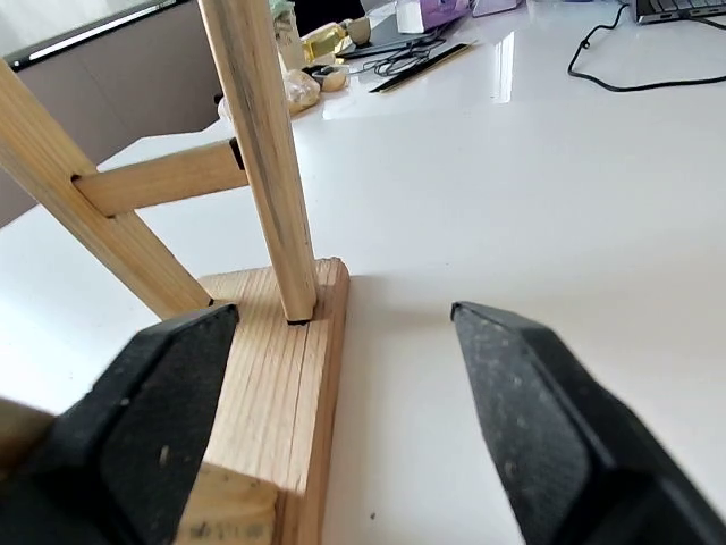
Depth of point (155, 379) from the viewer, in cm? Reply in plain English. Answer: From the viewpoint of this photo, point (155, 379) is 6.3 centimeters away.
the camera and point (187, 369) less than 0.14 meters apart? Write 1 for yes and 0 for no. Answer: 1
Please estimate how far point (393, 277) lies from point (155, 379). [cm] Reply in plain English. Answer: The 3D distance between point (393, 277) and point (155, 379) comes to 19.3 centimeters.
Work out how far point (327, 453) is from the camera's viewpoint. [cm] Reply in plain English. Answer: Relative to the camera, point (327, 453) sits at a depth of 16.7 centimeters.
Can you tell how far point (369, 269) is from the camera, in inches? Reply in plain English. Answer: The range from the camera to point (369, 269) is 10.0 inches.
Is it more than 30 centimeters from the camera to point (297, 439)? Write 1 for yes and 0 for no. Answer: 0
